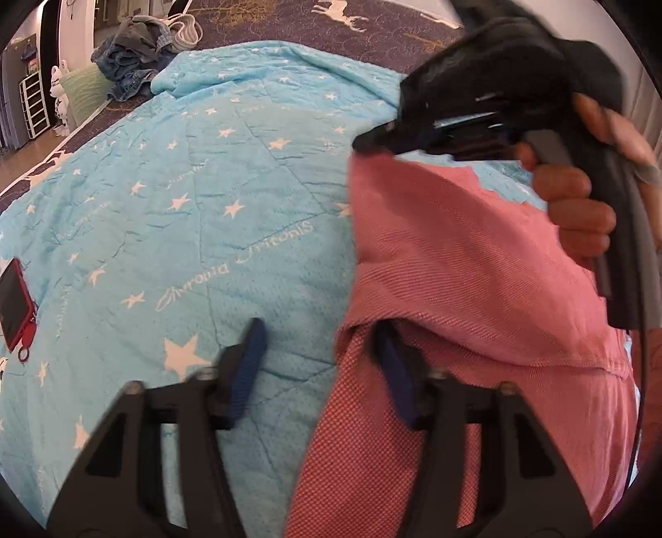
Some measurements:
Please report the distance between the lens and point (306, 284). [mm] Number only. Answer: 135
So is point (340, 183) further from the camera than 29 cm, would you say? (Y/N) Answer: N
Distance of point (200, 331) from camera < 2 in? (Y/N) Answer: N
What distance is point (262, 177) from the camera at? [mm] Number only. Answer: 229
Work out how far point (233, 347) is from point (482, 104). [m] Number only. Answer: 0.156
